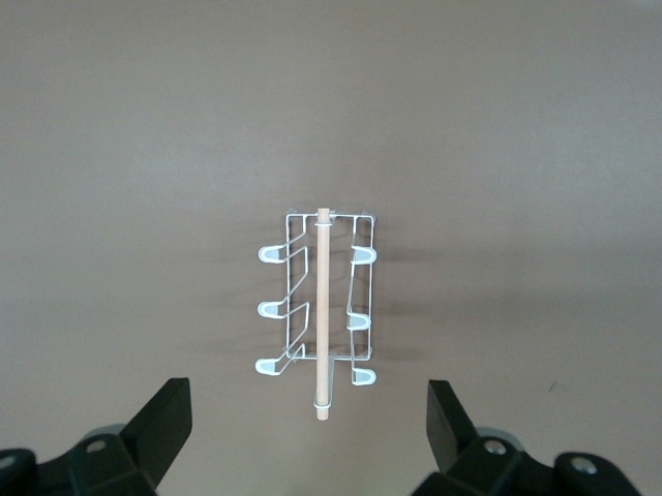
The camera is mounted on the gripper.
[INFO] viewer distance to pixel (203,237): 63 cm
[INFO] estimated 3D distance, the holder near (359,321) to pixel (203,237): 31 cm
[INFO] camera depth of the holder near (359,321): 47 cm
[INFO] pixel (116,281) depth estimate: 65 cm
